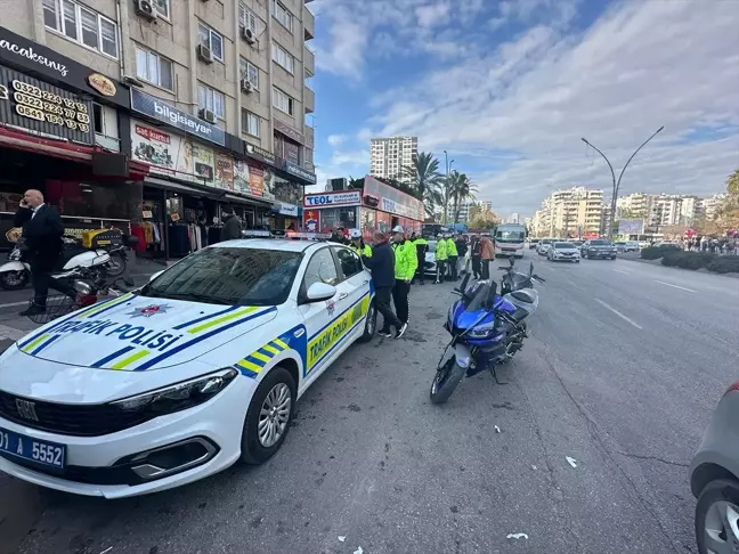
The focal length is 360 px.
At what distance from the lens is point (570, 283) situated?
519 inches

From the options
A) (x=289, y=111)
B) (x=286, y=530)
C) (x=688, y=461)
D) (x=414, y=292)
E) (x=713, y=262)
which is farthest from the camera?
(x=289, y=111)

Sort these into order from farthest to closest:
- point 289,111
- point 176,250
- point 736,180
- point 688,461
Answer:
1. point 736,180
2. point 289,111
3. point 176,250
4. point 688,461

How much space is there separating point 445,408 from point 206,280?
105 inches

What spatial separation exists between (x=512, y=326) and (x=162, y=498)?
12.0 feet

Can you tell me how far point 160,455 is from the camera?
205cm

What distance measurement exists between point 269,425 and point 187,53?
18.6 meters

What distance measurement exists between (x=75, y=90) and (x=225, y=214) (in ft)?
27.2

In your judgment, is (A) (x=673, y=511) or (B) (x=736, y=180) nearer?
(A) (x=673, y=511)

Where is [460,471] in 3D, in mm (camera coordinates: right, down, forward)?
(673, 1443, 2676)

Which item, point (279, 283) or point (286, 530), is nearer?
point (286, 530)

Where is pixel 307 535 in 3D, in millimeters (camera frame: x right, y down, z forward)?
(-360, 1497, 2090)

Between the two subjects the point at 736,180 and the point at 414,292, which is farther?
the point at 736,180

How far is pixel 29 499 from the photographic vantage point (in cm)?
229

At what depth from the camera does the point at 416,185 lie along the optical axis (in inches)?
1811

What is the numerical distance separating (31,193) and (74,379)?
4.64 m

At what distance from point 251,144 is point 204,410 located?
67.9ft

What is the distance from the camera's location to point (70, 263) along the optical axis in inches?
253

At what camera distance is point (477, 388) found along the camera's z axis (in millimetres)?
4137

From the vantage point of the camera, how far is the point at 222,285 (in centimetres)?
333

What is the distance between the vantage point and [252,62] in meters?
20.5

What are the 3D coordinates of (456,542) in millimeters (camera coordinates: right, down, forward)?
(499, 1518, 2064)

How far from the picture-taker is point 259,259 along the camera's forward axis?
3758mm
